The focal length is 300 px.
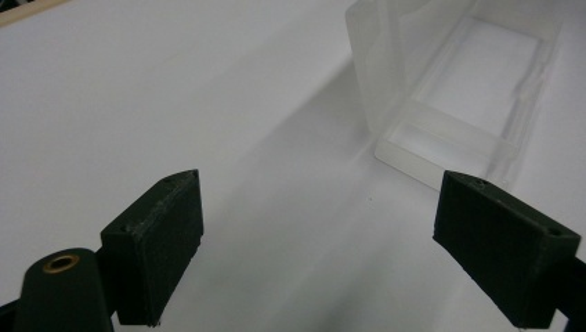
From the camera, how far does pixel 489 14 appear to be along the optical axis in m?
0.295

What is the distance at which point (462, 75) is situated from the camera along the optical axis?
243mm

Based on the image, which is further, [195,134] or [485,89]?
[485,89]

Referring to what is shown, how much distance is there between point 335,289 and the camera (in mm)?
150

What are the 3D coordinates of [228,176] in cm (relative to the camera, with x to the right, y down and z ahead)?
(-4.0, 0.6, 18.7)

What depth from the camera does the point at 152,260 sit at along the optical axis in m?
0.067

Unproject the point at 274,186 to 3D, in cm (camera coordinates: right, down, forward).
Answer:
(-1.2, 1.2, 18.3)

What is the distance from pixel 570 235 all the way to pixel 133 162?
208mm

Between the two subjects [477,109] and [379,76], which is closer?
[379,76]

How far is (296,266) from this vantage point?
15.6 centimetres

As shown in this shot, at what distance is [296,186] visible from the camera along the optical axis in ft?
0.602

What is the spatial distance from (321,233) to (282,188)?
0.036m

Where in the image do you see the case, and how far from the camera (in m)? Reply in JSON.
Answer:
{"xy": [459, 89], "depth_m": 0.233}

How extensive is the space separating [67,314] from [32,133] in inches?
8.62

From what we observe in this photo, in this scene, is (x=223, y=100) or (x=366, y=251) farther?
(x=223, y=100)

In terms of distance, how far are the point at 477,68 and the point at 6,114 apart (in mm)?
365

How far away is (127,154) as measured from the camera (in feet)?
0.644

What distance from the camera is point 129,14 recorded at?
0.957 ft
